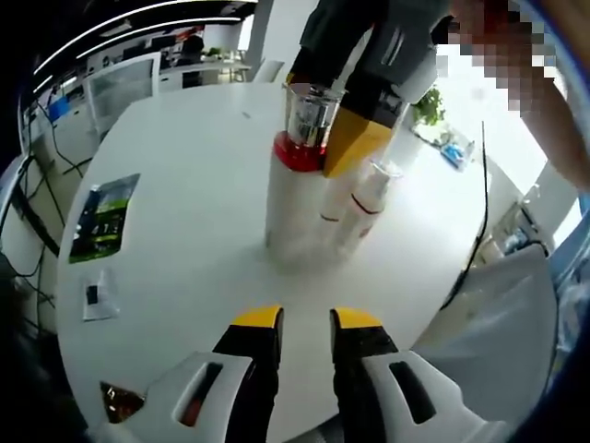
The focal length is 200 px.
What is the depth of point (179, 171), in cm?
26.9
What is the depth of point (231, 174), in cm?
28.5
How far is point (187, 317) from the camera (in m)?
0.14
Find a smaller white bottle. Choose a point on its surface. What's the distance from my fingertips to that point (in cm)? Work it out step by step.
Where the fingertips would meet: pixel (294, 297), depth ≈ 12.4 cm
Smaller white bottle: pixel (365, 205), depth ≈ 16.0 cm
Forward = object depth - fingertip depth = 16.0 - 12.4 = 3.6 cm
Right of the fingertips ≈ 6.0 cm
Down from the fingertips ≈ -6.4 cm
Straight-line distance = sqrt(forward^2 + right^2 + down^2) = sqrt(3.6^2 + 6.0^2 + (-6.4)^2) = 9.5 cm
